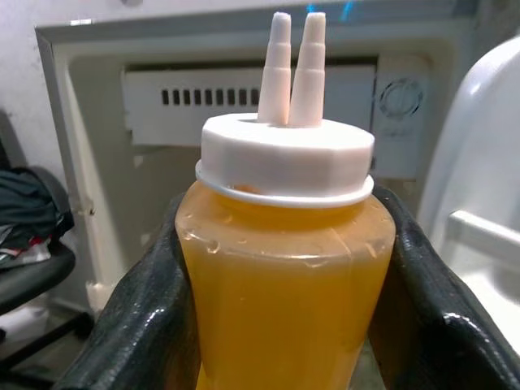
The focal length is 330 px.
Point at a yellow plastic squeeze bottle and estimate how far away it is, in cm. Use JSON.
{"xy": [286, 235], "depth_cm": 5.9}
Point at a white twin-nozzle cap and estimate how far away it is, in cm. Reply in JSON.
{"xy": [284, 156], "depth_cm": 5.6}
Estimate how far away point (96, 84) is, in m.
0.390
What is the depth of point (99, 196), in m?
0.410
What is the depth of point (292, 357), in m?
0.063
